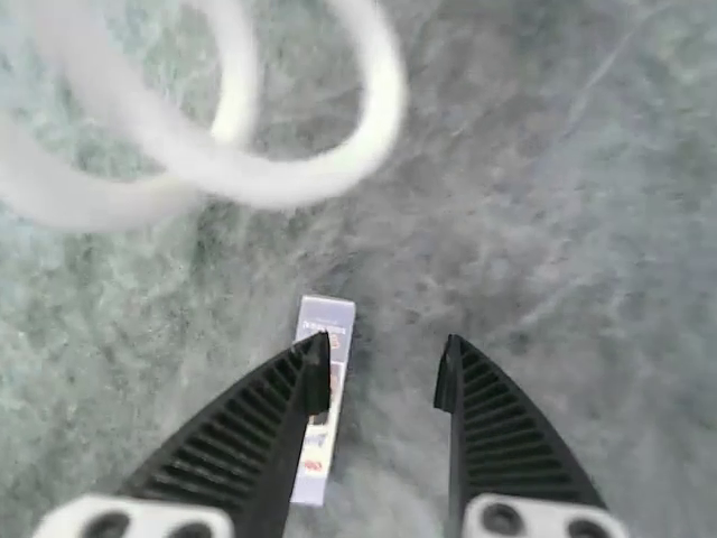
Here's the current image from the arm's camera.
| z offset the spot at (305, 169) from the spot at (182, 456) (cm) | 7.3 |
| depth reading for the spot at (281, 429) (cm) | 9.9 |
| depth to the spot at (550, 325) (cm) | 15.7 |
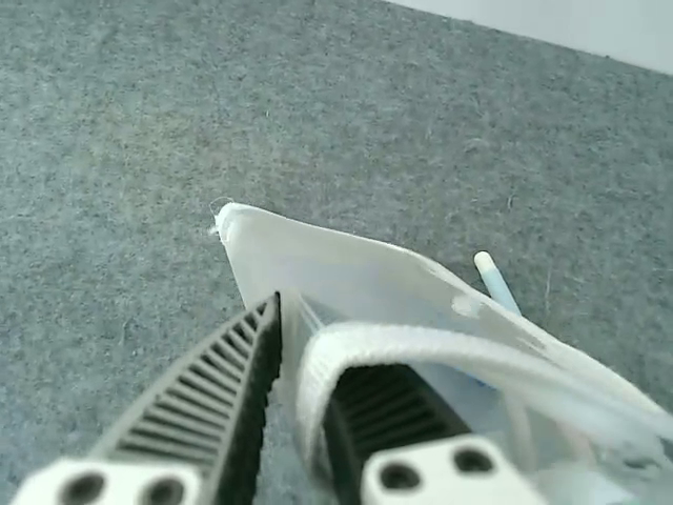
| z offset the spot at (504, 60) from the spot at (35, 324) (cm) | 10.5 |
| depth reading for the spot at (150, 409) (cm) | 9.0 |
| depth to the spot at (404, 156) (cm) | 33.5 |
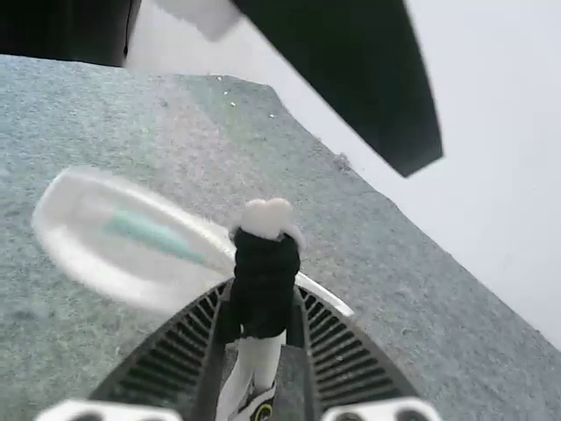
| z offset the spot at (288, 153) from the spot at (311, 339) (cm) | 40.0 |
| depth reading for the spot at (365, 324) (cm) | 33.1 |
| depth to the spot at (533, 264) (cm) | 40.9 |
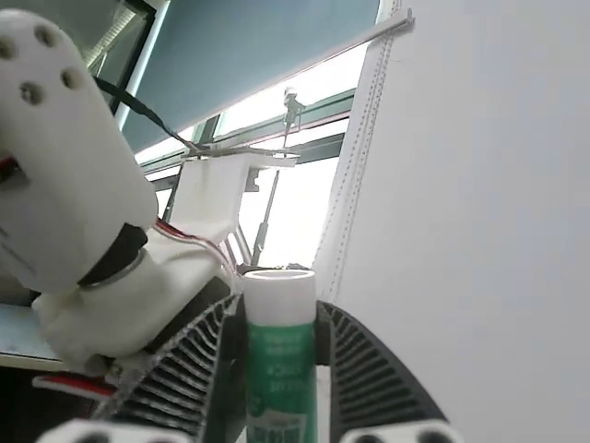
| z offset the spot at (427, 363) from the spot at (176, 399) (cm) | 45.5 |
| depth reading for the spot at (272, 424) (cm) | 12.1 |
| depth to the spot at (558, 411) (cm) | 42.3 |
